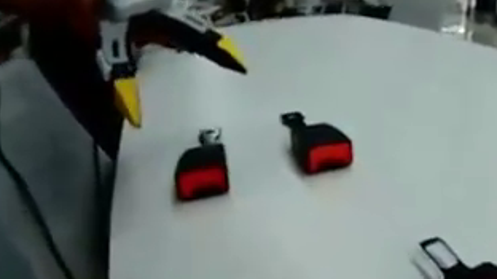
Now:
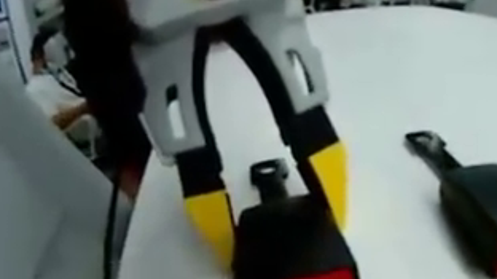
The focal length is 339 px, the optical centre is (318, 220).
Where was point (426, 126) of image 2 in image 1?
[300, 109]
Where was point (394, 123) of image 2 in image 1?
[280, 108]
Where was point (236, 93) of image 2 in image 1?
[178, 93]
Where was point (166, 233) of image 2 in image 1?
[140, 170]
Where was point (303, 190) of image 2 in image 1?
[218, 144]
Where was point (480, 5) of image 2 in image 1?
[411, 9]
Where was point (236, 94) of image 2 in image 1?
[178, 94]
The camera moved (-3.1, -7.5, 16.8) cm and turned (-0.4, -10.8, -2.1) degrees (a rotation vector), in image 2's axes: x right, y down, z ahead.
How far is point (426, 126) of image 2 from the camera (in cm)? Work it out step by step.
Same point in image 1: (300, 109)
Lens distortion: too large to triangulate
Estimated depth ≈ 29.3 cm
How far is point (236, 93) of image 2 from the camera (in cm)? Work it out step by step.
Same point in image 1: (178, 93)
Lens distortion: too large to triangulate
Estimated depth ≈ 42.8 cm
